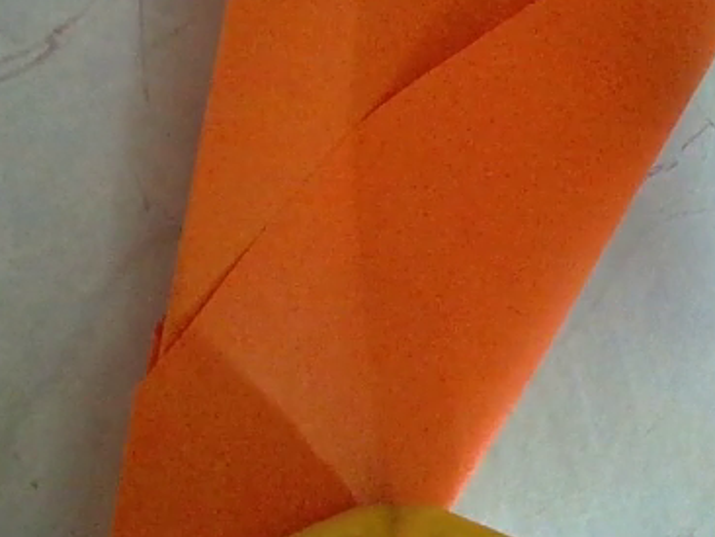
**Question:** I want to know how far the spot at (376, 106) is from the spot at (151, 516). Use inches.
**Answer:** 2

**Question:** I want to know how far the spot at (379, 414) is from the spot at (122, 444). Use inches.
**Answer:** 1

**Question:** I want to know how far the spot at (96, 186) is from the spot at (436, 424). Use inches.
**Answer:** 2

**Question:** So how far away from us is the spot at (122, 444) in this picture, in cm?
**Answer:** 7

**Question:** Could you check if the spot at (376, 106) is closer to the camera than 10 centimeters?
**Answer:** Yep.

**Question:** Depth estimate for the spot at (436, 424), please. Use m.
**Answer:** 0.09

